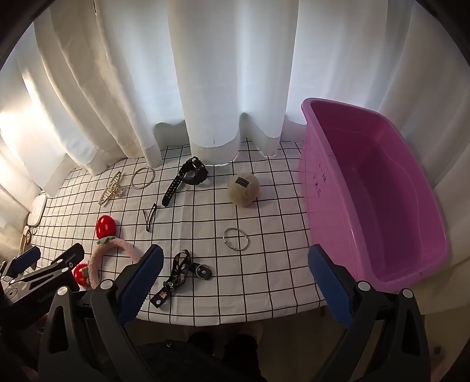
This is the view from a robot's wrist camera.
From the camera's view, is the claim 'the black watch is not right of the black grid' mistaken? no
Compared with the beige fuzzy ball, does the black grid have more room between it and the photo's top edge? yes
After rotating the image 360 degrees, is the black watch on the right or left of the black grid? left
